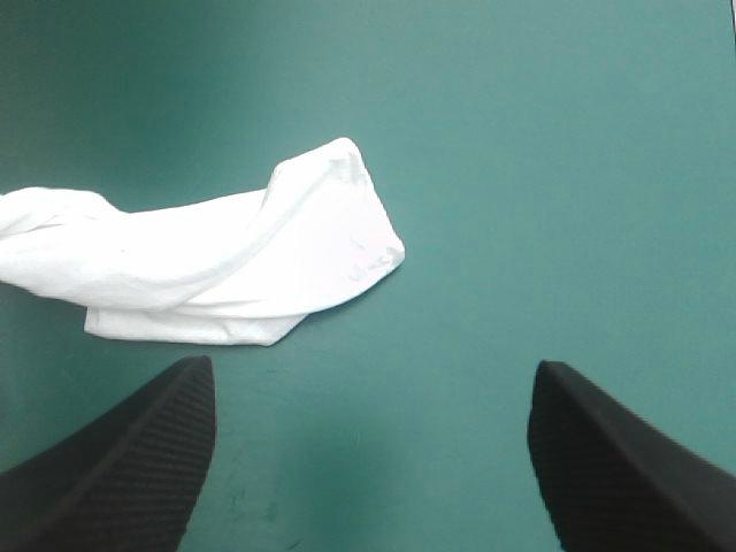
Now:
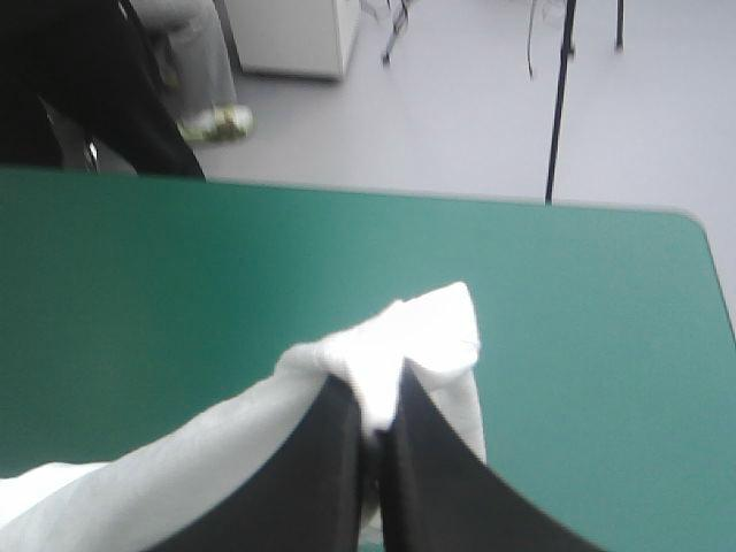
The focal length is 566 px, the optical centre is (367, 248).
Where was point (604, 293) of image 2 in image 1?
[596, 29]
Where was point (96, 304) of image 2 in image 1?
out of view
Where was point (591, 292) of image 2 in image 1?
[580, 27]
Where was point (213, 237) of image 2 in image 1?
out of view
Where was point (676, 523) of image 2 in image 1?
[641, 299]
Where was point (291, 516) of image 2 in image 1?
on the gripper
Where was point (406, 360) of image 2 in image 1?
moved
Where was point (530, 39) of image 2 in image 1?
out of view
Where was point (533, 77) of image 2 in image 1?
out of view
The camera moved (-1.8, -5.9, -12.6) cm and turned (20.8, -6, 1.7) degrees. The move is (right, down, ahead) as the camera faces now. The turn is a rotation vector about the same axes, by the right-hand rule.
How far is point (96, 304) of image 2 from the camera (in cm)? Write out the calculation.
Match in image 1: out of view, so can't triangulate
Depth by eye ≈ 63.1 cm
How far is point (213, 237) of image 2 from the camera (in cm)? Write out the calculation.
Match in image 1: out of view, so can't triangulate
Depth by eye ≈ 68.0 cm
